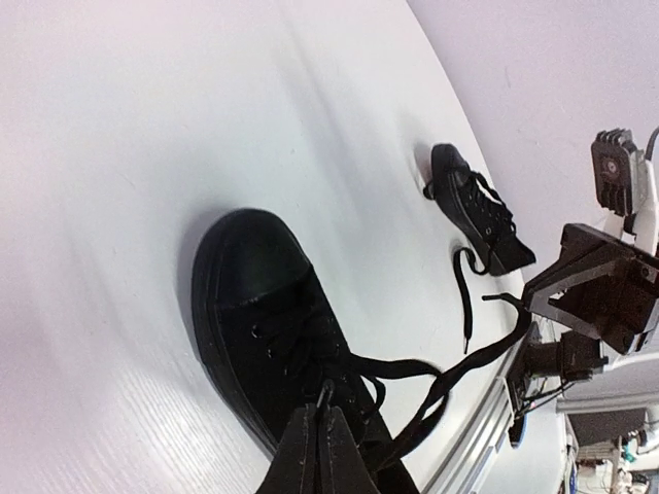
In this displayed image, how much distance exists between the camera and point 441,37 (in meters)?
0.632

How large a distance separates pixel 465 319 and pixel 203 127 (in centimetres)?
38.0

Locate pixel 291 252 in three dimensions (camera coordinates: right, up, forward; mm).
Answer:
(-18, -7, 215)

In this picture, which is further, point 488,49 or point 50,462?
point 488,49

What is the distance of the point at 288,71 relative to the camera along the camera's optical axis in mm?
315

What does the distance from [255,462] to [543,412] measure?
2.215ft

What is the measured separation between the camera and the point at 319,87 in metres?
0.340

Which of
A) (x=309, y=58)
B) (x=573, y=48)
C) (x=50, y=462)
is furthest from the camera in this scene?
(x=573, y=48)

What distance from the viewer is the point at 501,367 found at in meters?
0.475

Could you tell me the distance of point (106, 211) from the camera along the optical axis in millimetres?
182

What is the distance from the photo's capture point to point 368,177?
1.165 feet

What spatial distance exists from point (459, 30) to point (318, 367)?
71.1 centimetres

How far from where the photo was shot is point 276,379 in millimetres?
192

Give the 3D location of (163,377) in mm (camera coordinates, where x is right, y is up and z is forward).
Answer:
(-93, -80, 182)

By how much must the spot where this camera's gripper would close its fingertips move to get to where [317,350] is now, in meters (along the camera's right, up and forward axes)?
(-0.002, -0.014, 0.109)

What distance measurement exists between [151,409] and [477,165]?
0.613 metres

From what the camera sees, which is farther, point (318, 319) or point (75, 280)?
point (318, 319)

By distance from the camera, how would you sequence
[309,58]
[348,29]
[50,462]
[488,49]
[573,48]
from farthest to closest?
[488,49], [573,48], [348,29], [309,58], [50,462]

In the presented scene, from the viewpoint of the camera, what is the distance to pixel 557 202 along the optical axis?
576 millimetres

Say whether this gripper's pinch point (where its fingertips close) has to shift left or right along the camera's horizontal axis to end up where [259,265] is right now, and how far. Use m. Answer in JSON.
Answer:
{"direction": "left", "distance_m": 0.035}

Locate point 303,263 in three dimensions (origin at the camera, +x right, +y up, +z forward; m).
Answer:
(-0.011, -0.015, 0.219)

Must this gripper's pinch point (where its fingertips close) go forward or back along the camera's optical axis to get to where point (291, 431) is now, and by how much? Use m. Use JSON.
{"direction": "back", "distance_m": 0.017}

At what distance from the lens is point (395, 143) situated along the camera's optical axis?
1.342 ft

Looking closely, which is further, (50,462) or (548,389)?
(548,389)

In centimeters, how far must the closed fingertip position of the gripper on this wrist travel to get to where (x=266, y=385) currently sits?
10.7

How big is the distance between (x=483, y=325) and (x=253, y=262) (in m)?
0.393

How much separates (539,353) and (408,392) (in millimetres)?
336
